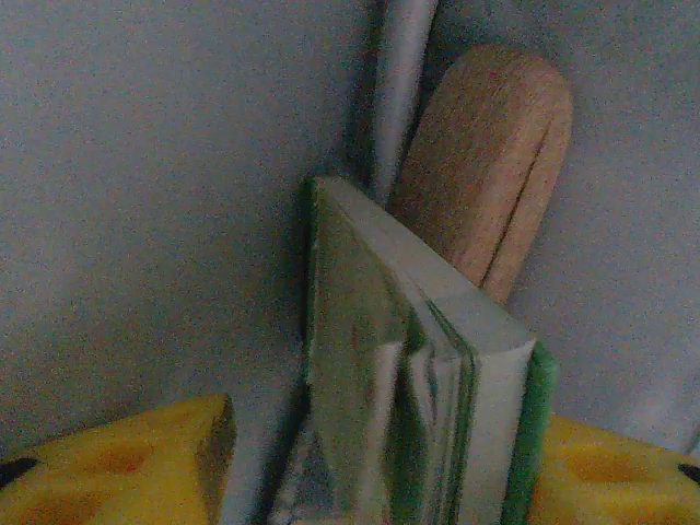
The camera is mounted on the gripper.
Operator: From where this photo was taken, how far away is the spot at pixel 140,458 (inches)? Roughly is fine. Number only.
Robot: 3
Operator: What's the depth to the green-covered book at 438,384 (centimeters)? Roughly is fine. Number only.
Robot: 6
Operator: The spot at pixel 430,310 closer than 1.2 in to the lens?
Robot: No.
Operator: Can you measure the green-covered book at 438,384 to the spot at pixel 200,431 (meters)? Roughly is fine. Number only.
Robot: 0.04
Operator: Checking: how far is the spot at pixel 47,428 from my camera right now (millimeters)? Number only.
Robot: 73
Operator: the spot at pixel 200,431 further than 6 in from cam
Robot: No.
